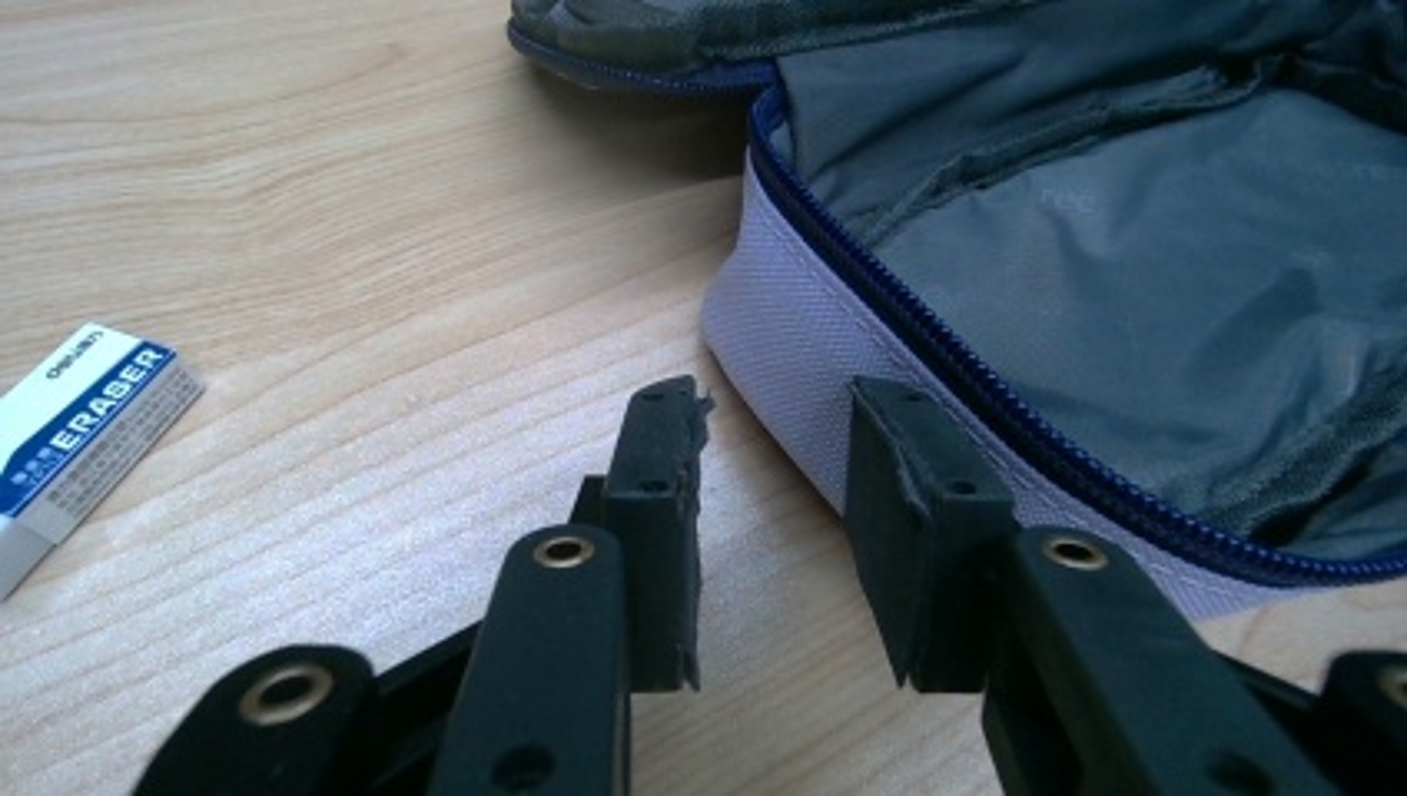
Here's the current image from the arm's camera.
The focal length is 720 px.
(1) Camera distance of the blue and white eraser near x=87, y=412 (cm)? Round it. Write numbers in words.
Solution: eleven centimetres
